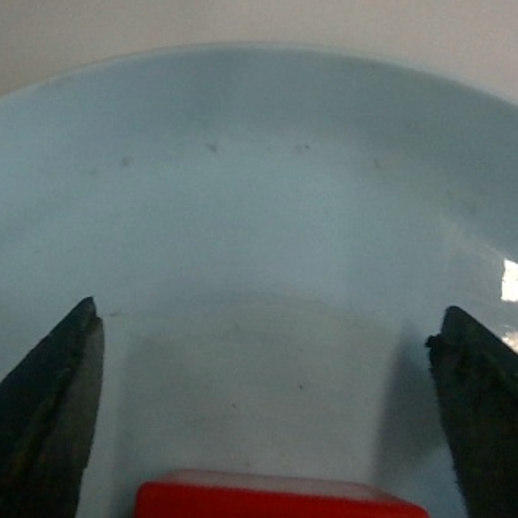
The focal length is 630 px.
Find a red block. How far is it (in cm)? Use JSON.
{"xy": [280, 514], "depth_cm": 8.9}
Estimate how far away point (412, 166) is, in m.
0.116
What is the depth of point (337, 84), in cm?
11.7
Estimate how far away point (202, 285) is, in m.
0.110
